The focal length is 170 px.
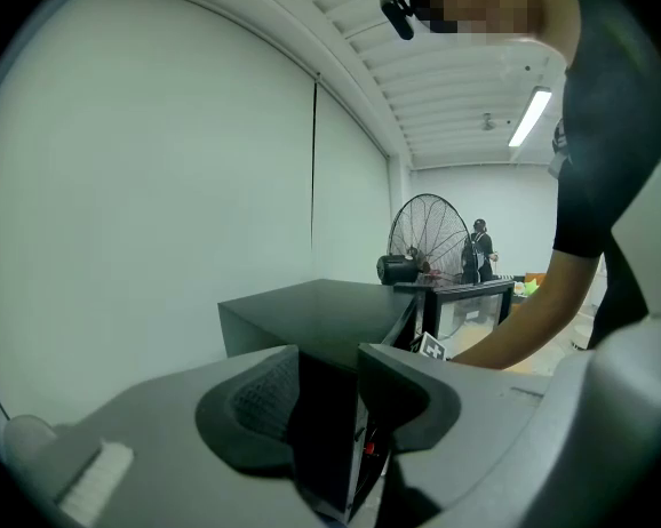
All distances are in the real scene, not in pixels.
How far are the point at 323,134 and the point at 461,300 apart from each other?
1.370 m

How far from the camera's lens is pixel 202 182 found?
55.4 cm

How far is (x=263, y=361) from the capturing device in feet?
0.285

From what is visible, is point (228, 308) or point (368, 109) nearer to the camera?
point (228, 308)

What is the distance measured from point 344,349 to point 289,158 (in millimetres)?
1051

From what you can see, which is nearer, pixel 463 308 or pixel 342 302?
pixel 342 302

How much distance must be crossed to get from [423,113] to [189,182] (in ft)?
8.698

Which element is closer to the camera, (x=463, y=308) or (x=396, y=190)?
(x=463, y=308)

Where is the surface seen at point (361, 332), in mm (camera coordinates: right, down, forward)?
(43, 94, 226)

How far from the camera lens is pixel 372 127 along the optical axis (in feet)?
5.545

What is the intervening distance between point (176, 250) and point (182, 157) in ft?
1.177

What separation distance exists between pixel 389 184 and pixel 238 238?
241.8 cm

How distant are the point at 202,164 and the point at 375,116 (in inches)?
71.87

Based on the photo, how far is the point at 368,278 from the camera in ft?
6.343

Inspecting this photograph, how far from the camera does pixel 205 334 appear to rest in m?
0.598

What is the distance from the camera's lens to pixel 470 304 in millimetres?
432

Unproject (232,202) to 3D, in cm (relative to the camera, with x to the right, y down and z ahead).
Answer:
(-42.7, -26.7, 67.2)

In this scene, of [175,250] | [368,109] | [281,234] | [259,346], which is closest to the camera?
[259,346]

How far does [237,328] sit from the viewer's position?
0.290 meters

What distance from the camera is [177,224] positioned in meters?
0.500

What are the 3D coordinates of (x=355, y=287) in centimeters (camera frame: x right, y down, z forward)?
(7.1, 6.9, 49.7)

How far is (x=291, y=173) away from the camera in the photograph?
92.7 centimetres

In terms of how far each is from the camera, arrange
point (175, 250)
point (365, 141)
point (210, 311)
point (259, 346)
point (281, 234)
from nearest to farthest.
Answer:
point (259, 346) < point (175, 250) < point (210, 311) < point (281, 234) < point (365, 141)
